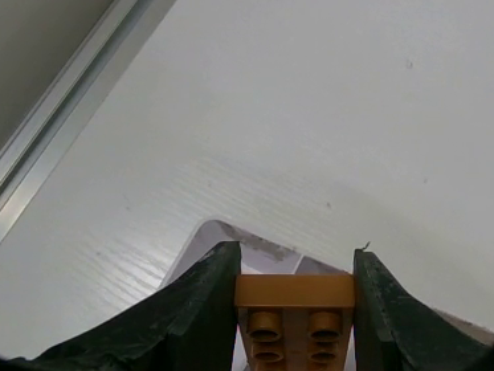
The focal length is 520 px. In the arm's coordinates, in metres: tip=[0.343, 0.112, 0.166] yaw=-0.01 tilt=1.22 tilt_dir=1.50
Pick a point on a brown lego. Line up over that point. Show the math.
Brown lego: pixel (294, 317)
Going straight down, the gripper lands at: (261, 320)
Error right in the image ≈ -0.001 m
Error up in the image ≈ -0.017 m
Image right, in the arm's axes = (cos(yaw), sin(yaw)) = (cos(-0.01), sin(-0.01)) = (1.000, -0.010)
Image up, in the arm's axes = (-sin(yaw), cos(yaw)) = (0.010, 1.000)
Move = error right * image right + error up * image up = -0.001 * (1.000, -0.010) + (-0.017) * (0.010, 1.000) = (-0.001, -0.017) m
New position = tip + move = (0.343, 0.112) + (-0.001, -0.017) = (0.342, 0.095) m
Length of the move = sqrt((-0.001)^2 + (-0.017)^2) = 0.017 m
Lined up to begin with (within 0.02 m)? 0.017 < 0.02, so yes
